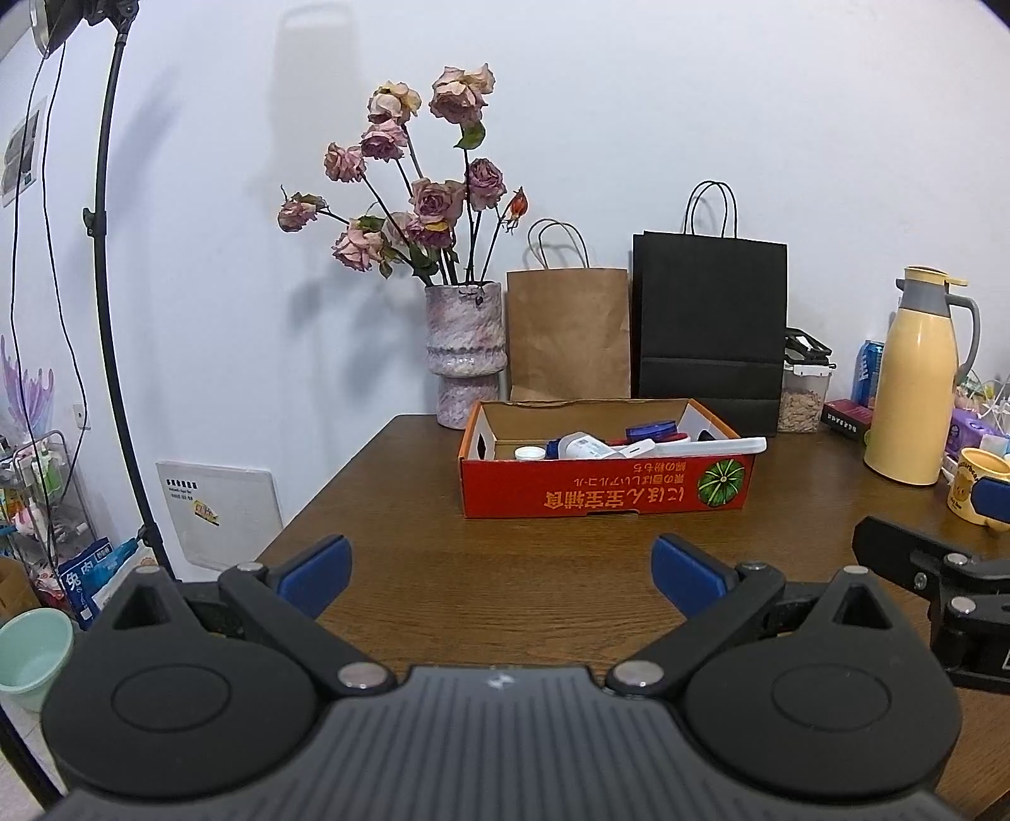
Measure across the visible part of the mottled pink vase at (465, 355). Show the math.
Actual size ≈ 12.8 cm
Endpoints: (427, 358), (505, 353)
Size in pixels = √((505 - 427)² + (358 - 353)²) = 78 px
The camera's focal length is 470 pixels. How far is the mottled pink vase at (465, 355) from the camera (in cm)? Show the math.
Distance = focal length · actual size / size in pixels = 470 · 12.8 / 78 = 77.1 cm
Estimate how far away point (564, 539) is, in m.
0.464
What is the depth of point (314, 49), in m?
0.697
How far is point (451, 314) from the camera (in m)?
0.719
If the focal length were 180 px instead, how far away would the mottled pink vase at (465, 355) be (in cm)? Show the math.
Distance = focal length · actual size / size in pixels = 180 · 12.8 / 78 = 29.5 cm
